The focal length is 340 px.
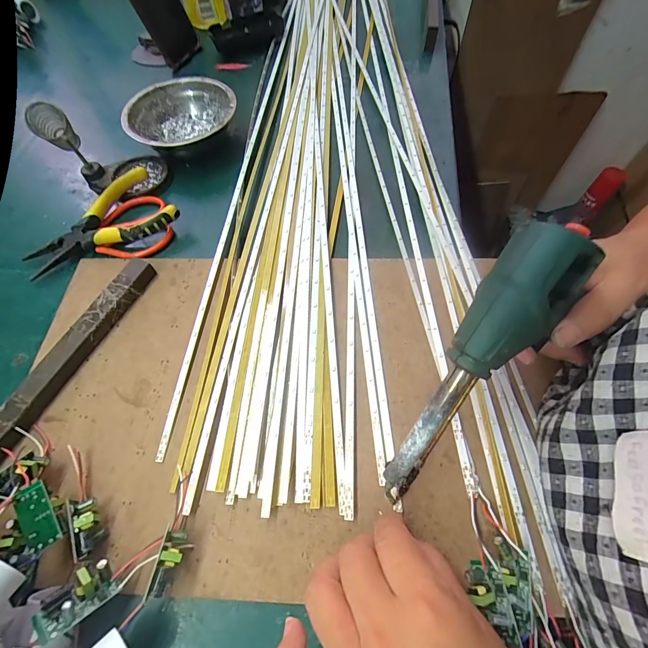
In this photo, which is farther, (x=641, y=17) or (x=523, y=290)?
(x=641, y=17)

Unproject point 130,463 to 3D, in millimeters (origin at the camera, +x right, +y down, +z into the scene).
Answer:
(-142, 103, 247)

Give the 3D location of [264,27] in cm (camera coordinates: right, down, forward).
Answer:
(-8.6, -43.0, 48.9)

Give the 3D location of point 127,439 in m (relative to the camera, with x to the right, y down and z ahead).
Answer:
(-0.149, 0.088, 0.256)

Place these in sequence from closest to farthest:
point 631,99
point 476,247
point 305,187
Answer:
point 305,187 < point 631,99 < point 476,247

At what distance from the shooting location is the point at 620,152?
81.1 centimetres

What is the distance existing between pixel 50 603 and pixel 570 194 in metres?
1.196

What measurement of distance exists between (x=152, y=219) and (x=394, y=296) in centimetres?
24.4

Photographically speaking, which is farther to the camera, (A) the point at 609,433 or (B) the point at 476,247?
(B) the point at 476,247

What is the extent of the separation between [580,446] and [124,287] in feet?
1.168

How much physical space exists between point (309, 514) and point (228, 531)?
55mm

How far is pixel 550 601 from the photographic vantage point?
202 mm

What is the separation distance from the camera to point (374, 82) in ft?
1.411

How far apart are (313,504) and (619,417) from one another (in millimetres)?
185

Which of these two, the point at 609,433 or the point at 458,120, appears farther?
the point at 458,120

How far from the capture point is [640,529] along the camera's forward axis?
14.8 centimetres

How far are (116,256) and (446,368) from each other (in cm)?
32.9

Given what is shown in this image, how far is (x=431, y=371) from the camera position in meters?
0.271

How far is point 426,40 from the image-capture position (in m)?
0.439

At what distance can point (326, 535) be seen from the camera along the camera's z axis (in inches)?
8.79

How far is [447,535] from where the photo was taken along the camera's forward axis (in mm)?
219

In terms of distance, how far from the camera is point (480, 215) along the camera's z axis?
0.997 meters

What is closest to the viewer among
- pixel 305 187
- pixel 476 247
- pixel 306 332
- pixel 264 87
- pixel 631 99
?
pixel 306 332
